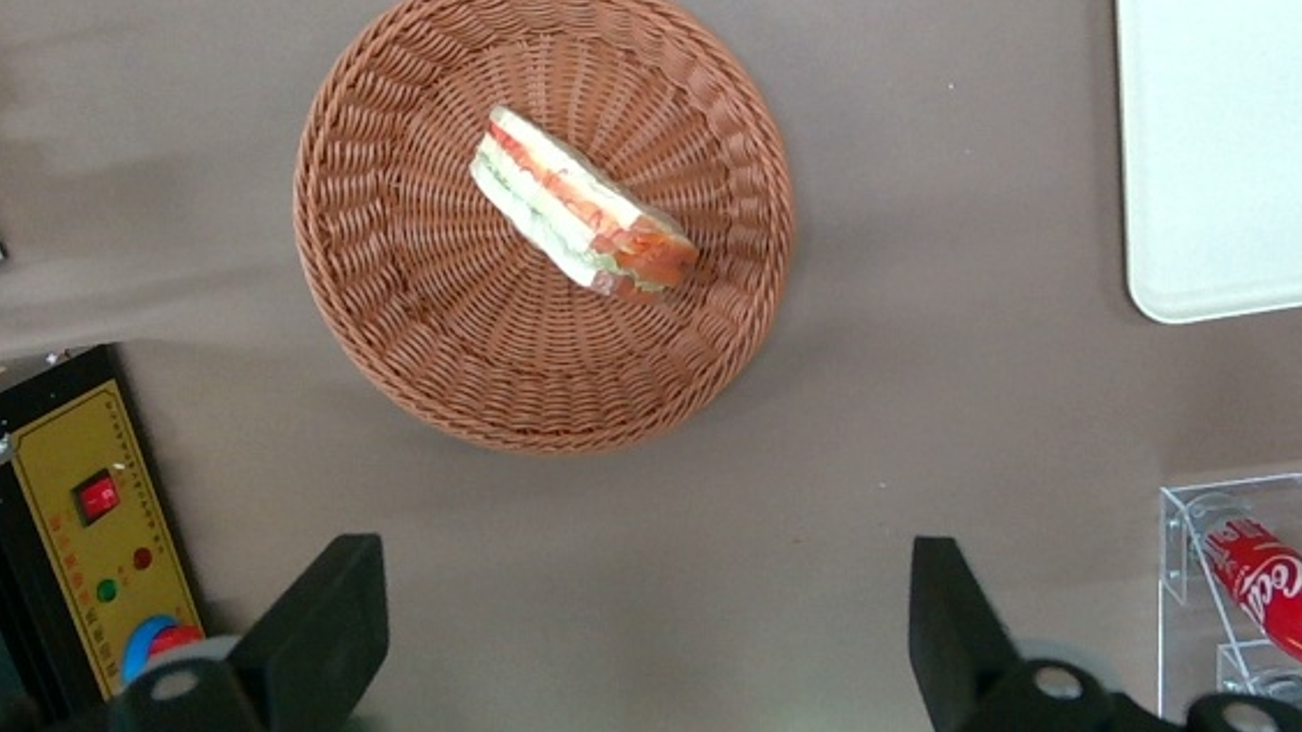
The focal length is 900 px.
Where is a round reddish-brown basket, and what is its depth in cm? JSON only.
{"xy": [405, 241], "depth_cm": 57.2}
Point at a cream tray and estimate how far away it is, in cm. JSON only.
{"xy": [1293, 93], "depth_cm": 55.9}
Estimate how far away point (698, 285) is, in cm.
57.5
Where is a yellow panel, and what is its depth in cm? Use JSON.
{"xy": [91, 527], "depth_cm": 54.9}
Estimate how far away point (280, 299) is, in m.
0.589
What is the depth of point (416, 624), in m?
0.646
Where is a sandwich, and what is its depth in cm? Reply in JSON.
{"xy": [582, 199], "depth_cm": 48.3}
